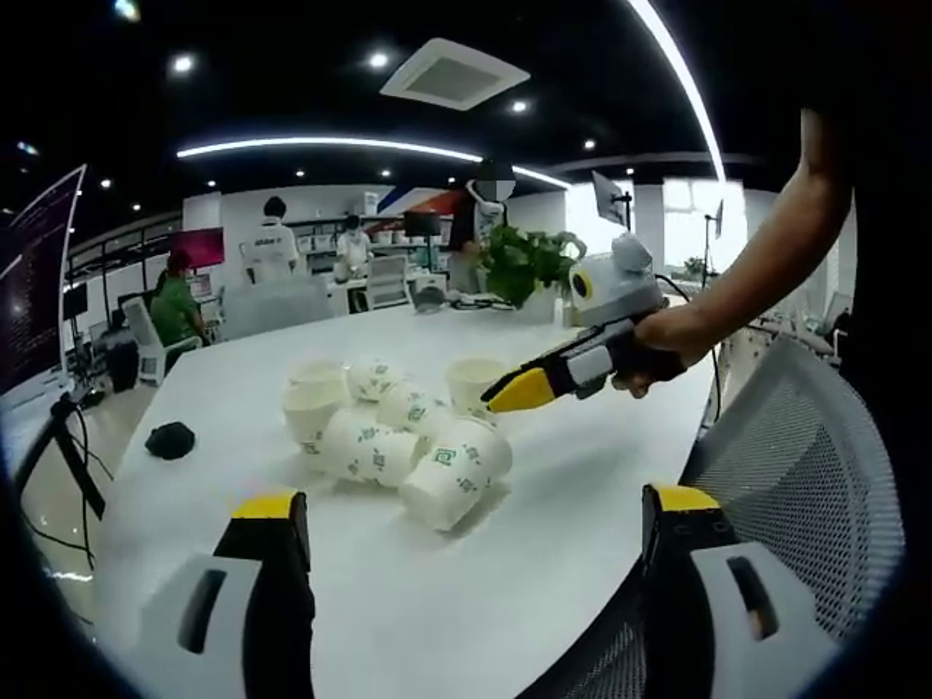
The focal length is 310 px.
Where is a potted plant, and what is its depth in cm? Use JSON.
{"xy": [524, 262], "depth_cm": 82.0}
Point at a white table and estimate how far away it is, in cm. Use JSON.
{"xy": [583, 495], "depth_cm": 25.2}
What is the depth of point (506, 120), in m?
3.34
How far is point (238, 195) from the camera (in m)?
3.42
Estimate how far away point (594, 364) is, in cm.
22.9
